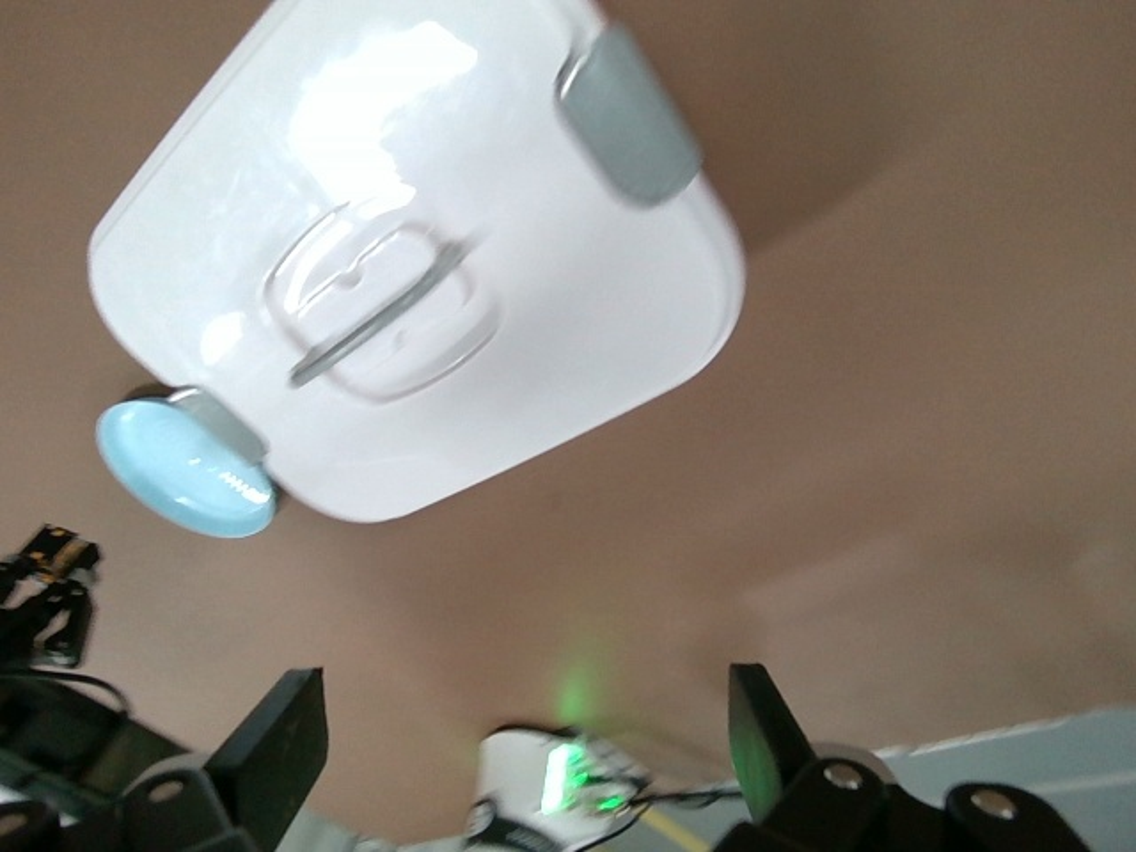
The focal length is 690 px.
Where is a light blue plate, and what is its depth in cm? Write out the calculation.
Position in the image: (187, 474)
Opposite edges: (105, 414), (262, 530)
Size in pixels = sqrt((262 - 105)^2 + (530 - 414)^2) = 195 px
Physical size: about 18.8 cm
Depth = focal length * physical size / size in pixels = 690 * 18.8 / 195 = 66.5 cm
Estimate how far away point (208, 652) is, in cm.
97.8
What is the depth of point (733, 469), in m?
0.572
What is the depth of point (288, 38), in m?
0.271
